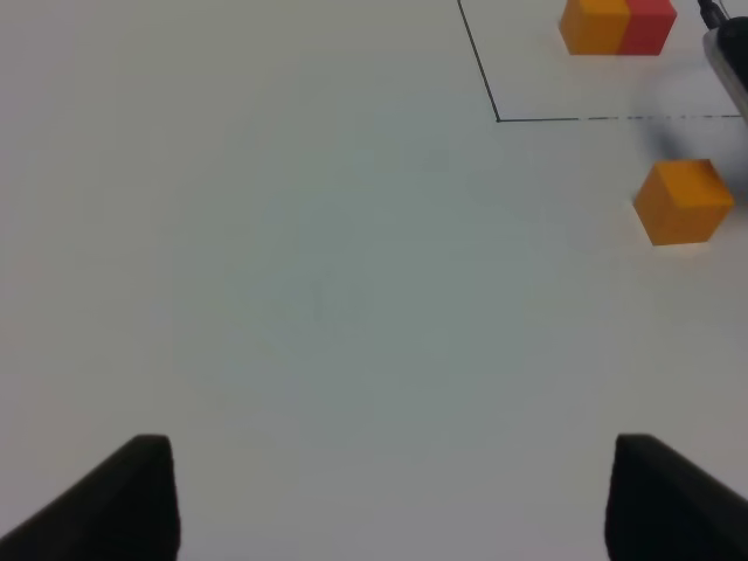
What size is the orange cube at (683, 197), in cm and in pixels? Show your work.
Actual size ≈ 4.5 cm
Edges: (681, 160), (686, 243)
Apparent size = √((686 − 681)² + (243 − 160)²) = 83 px
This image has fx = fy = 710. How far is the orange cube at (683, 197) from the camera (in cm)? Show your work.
Depth = focal length × actual size / apparent size = 710 × 4.5 / 83 = 38.5 cm
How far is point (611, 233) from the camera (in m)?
0.391
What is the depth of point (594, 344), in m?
0.341
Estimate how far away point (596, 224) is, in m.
0.395
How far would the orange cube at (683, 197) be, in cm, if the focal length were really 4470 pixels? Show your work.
Depth = focal length × actual size / apparent size = 4470 × 4.5 / 83 = 242.3 cm
